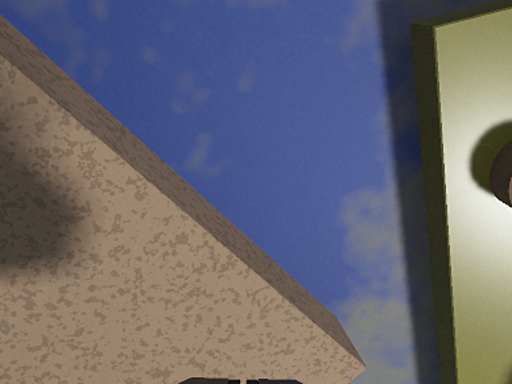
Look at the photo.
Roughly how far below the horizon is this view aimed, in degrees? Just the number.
68
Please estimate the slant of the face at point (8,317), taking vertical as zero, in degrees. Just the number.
81
